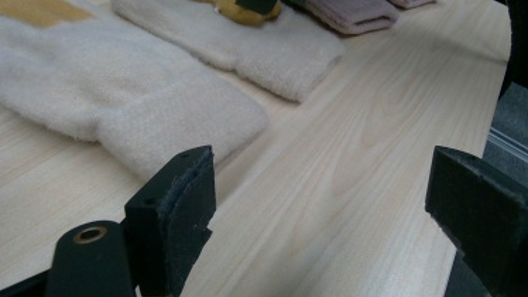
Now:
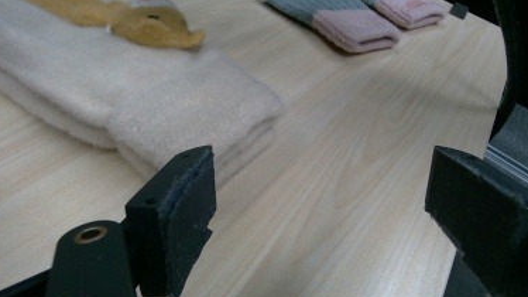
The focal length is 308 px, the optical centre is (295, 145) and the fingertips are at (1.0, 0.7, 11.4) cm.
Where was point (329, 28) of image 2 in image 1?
[323, 10]
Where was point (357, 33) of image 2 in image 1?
[353, 13]
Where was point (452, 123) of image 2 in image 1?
[453, 105]
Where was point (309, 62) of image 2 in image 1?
[303, 46]
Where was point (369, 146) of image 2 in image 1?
[367, 130]
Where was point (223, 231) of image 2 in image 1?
[216, 224]
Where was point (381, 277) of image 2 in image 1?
[382, 267]
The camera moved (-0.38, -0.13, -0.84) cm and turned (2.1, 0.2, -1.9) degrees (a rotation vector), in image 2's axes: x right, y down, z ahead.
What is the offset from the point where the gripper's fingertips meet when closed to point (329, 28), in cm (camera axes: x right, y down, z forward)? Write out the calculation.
In image 1: (323, 10)
Lens distortion: small
Without the rotation = (323, 10) rotated by (-2.1, -0.2, 1.9) degrees = (326, 24)
Disparity in y = 24 − 28 = -4 px, too small to triangulate
Depth ≈ 26.6 cm
Right of the camera = (x − centre x) × depth ÷ focal length = (329 − 295) × 26.6 ÷ 308 = 2.9 cm
Down from the camera = (y − centre y) × depth ÷ focal length = (28 − 145) × 26.6 ÷ 308 = -10.1 cm
From the fingertips = (right, down, depth) − fingertips = (2.9, -10.1, 26.6) − (1.0, 0.7, 11.4) = (1.9, -10.8, 15.2) cm
Between the fingers? no
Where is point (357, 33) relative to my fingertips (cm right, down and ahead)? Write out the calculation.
In image 1: (353, 13)
Lens distortion: small
Without the rotation = (353, 13) rotated by (-2.1, -0.2, 1.9) degrees = (355, 28)
Disparity in y = 28 − 33 = -5 px, too small to triangulate
Depth ≈ 26.1 cm
Right of the camera = (x − centre x) × depth ÷ focal length = (357 − 295) × 26.1 ÷ 308 = 5.3 cm
Down from the camera = (y − centre y) × depth ÷ focal length = (33 − 145) × 26.1 ÷ 308 = -9.5 cm
From the fingertips = (right, down, depth) − fingertips = (5.3, -9.5, 26.1) − (1.0, 0.7, 11.4) = (4.3, -10.2, 14.7) cm
Between the fingers? no
